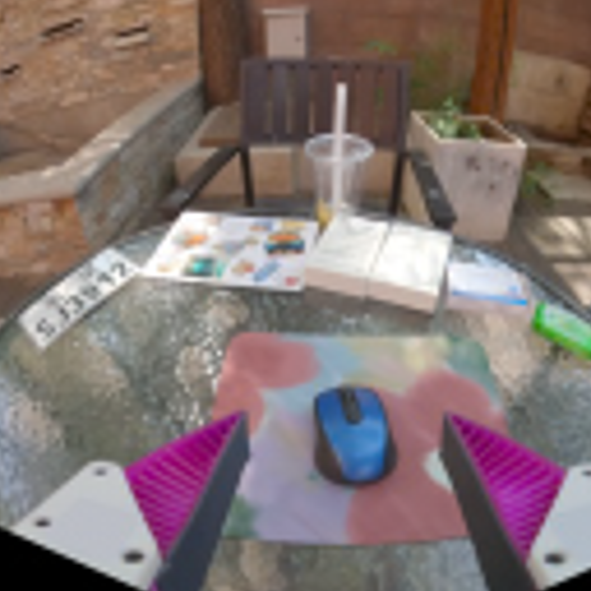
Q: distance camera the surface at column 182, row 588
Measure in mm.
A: Looks like 73 mm.
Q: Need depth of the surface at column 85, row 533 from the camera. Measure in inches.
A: It's about 2.8 in away.
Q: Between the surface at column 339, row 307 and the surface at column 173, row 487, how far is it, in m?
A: Approximately 0.344 m.
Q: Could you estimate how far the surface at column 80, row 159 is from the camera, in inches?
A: Its depth is about 63.0 in.
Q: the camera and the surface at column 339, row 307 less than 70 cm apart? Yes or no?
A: Yes
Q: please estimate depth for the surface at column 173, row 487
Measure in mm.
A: About 105 mm from the camera.
